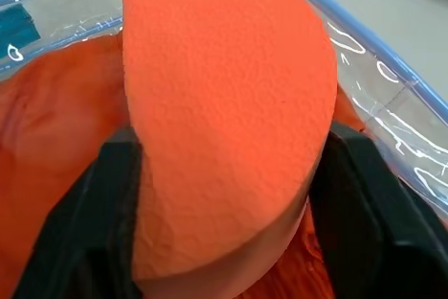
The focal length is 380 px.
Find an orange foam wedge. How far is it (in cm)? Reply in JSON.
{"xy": [230, 60], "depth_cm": 8.6}
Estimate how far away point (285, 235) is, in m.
0.08
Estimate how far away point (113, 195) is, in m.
0.06
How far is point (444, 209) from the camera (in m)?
0.13
